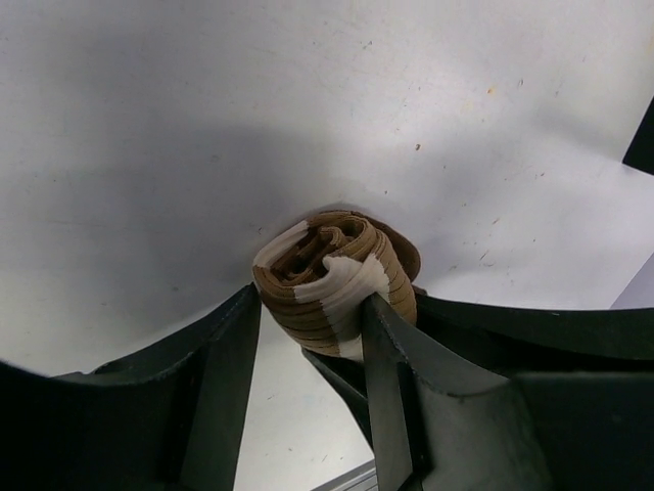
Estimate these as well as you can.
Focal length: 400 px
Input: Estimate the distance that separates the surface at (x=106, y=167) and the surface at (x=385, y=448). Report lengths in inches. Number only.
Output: 3.8
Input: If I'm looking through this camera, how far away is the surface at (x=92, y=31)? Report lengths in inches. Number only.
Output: 3.4
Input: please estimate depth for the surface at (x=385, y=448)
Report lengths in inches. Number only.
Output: 3.4
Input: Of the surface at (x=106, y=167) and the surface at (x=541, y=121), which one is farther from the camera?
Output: surface at (x=541, y=121)
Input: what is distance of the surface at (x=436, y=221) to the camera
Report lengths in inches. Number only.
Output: 8.1
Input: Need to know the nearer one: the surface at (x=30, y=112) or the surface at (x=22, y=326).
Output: surface at (x=30, y=112)
